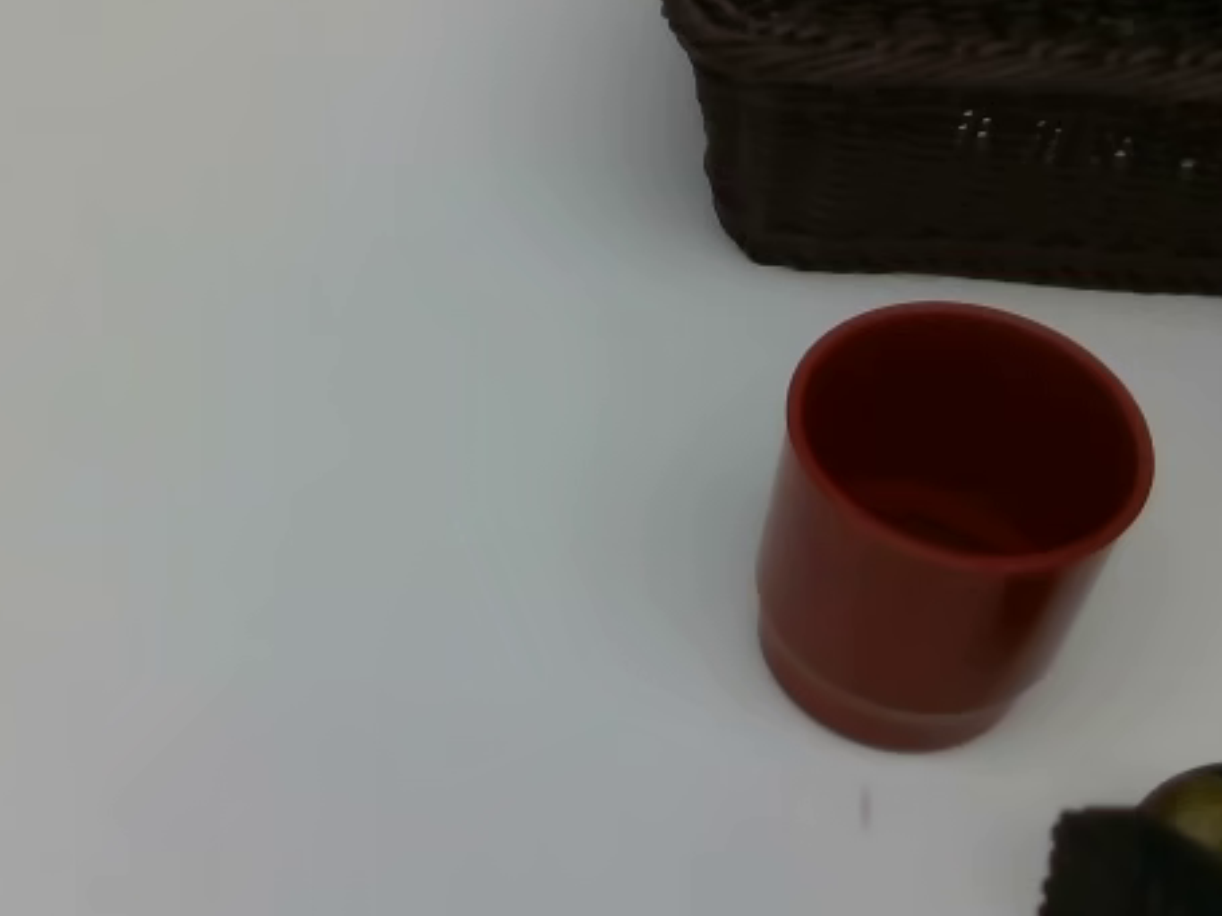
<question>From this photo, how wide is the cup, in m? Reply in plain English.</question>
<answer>0.07m wide.</answer>
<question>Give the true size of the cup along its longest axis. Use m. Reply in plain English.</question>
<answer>close to 0.11m</answer>
